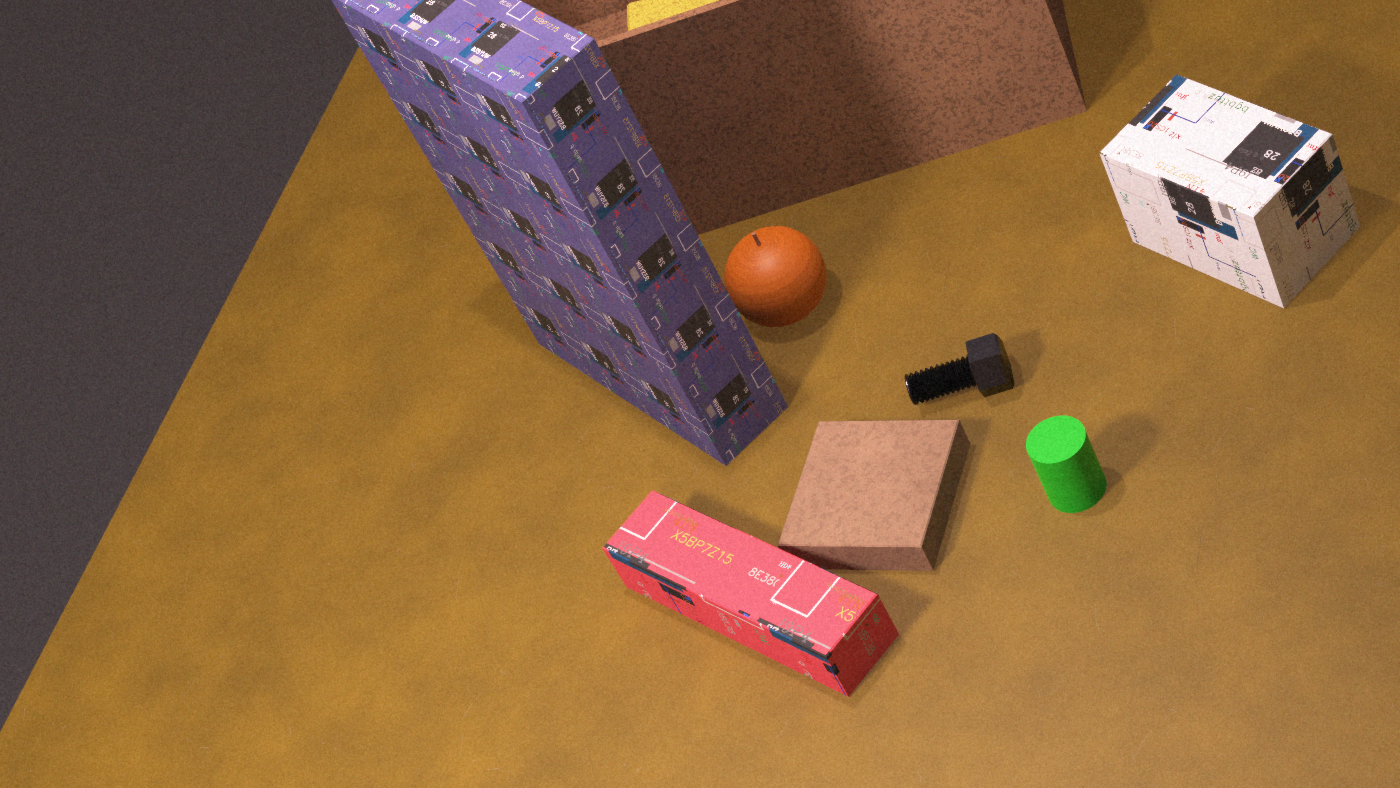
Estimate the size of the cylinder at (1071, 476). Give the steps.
Actual size ≈ 5.6 cm
Edges: (1046, 419), (1086, 509)
Apparent size = √((1086 − 1046)² + (509 − 419)²) = 98 px
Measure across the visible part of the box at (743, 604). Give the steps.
Actual size ≈ 5.7 cm
Edges: (728, 636), (772, 546)
Apparent size = √((772 − 728)² + (636 − 546)²) = 100 px
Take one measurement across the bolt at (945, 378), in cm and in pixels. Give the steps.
Actual size ≈ 6.3 cm
Edges: (907, 390), (1008, 359)
Apparent size = √((1008 − 907)² + (390 − 359)²) = 106 px
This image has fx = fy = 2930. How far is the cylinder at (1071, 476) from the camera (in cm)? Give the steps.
Distance = focal length × actual size ÷ apparent size = 2930 × 5.6 ÷ 98 = 167.4 cm
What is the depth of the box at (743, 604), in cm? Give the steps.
Distance = focal length × actual size ÷ apparent size = 2930 × 5.7 ÷ 100 = 167.0 cm
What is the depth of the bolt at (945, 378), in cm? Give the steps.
Distance = focal length × actual size ÷ apparent size = 2930 × 6.3 ÷ 106 = 174.1 cm
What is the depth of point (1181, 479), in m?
1.63
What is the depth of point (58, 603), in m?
2.98
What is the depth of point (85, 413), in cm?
316.3
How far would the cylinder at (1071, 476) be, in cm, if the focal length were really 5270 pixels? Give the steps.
Distance = focal length × actual size ÷ apparent size = 5270 × 5.6 ÷ 98 = 301.1 cm
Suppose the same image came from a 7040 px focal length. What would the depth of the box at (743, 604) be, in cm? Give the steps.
Distance = focal length × actual size ÷ apparent size = 7040 × 5.7 ÷ 100 = 401.3 cm
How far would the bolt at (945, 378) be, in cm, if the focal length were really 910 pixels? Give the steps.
Distance = focal length × actual size ÷ apparent size = 910 × 6.3 ÷ 106 = 54.1 cm
